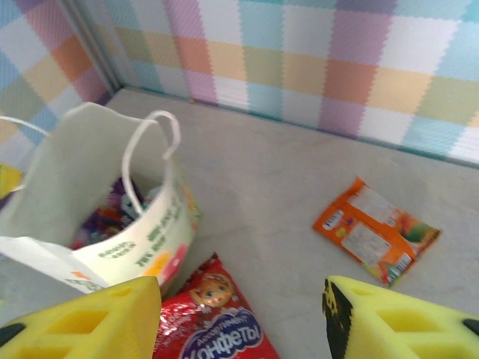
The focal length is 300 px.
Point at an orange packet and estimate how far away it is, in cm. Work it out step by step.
Pixel: (376, 230)
Endpoints: (354, 258), (394, 207)
Apparent size = sqrt((394 - 354)^2 + (258 - 207)^2) = 65 px
Physical size ≈ 11.3 cm
Distance = focal length * physical size / apparent size = 300 * 11.3 / 65 = 52.2 cm
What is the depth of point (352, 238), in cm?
48.6
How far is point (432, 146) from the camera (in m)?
0.58
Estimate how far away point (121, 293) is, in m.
0.08
